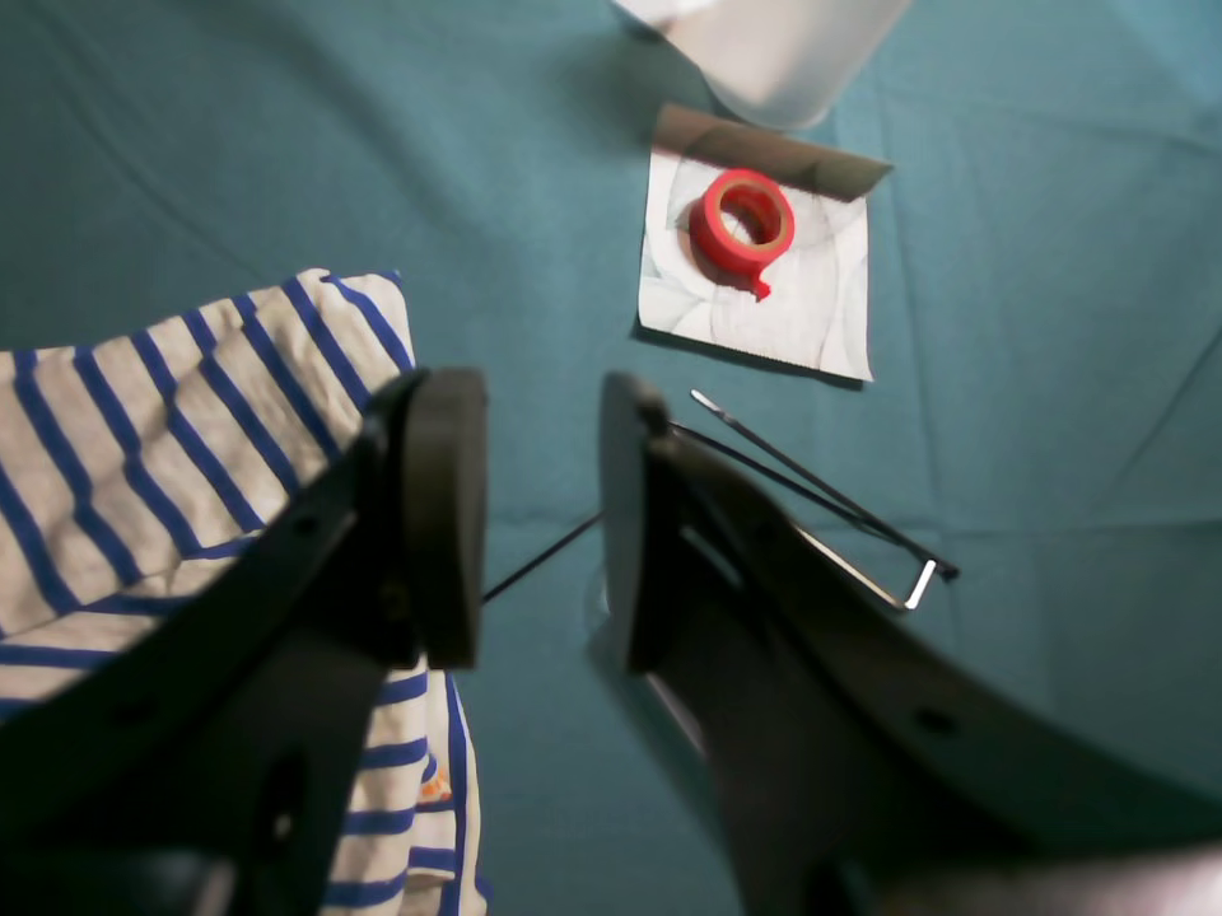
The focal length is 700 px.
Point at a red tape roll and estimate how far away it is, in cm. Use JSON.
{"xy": [741, 192], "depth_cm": 33.0}
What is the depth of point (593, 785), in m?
0.258
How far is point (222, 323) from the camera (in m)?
0.238
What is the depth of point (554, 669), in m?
0.264
